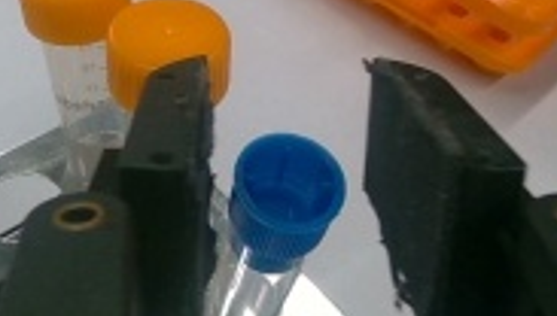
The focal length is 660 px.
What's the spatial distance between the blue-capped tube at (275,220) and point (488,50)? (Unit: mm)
238
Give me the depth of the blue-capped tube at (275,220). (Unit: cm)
8.0
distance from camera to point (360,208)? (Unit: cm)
25.2
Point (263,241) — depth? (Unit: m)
0.083
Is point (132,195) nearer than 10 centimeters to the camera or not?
Yes
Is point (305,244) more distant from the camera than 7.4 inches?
No
